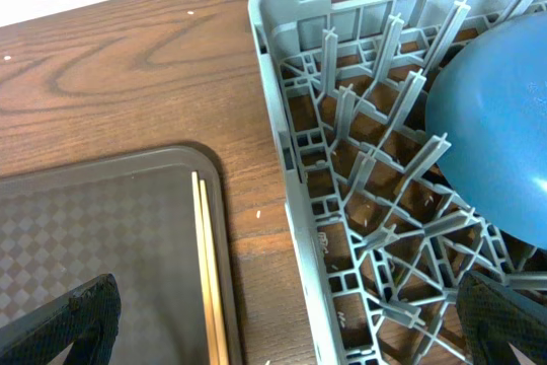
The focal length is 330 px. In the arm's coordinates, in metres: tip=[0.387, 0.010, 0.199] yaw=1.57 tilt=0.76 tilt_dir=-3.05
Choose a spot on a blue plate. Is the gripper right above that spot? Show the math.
Blue plate: at (522, 102)
Spot straight below the gripper: (305, 297)
Error right in the picture ≈ 0.147 m
Error up in the picture ≈ 0.124 m
Picture right, in the arm's axes = (cos(yaw), sin(yaw)) = (cos(1.57), sin(1.57)) = (0.001, 1.000)
Picture up, in the arm's axes = (-sin(yaw), cos(yaw)) = (-1.000, 0.001)
Move = error right × picture right + error up × picture up = 0.147 × (0.001, 1.000) + 0.124 × (-1.000, 0.001) = (-0.124, 0.147) m
Target = tip + move = (0.387, 0.010) + (-0.124, 0.147) = (0.263, 0.157) m
Distance to move = √((-0.124)² + 0.147²) = 0.192 m
Lined up (within 0.02 m)? 0.192 ≥ 0.02, so no
